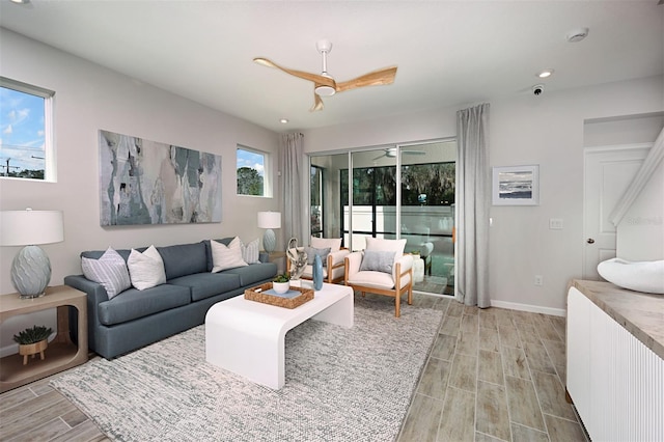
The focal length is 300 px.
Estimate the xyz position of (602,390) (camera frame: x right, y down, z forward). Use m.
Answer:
(1.28, 0.80, 1.41)

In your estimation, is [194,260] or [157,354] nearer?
[157,354]

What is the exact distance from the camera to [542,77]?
326cm

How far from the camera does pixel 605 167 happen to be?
12.0 feet

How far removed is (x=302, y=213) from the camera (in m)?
5.54

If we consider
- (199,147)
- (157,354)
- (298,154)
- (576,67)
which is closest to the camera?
(157,354)

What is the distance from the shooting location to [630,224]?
3418 mm

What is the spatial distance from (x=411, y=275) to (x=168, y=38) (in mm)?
3672

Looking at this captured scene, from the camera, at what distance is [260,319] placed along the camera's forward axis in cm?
224

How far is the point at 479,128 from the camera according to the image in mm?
3938

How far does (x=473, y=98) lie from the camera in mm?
3908

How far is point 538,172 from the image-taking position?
375cm

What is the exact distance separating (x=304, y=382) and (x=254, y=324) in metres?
0.56

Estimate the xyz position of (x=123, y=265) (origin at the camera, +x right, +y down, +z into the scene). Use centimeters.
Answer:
(-197, 42, 281)

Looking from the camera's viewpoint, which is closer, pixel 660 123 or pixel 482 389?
pixel 482 389

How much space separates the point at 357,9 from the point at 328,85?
56 cm

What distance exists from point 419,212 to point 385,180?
2.55ft

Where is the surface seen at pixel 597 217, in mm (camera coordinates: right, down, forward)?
(3311, -45, 3711)

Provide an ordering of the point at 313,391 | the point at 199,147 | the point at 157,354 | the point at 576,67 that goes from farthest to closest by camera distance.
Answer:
the point at 199,147 > the point at 576,67 > the point at 157,354 > the point at 313,391

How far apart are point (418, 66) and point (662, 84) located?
2705 millimetres

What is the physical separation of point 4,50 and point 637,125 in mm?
6403

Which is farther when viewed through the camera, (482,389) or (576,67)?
(576,67)

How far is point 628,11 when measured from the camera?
223 centimetres
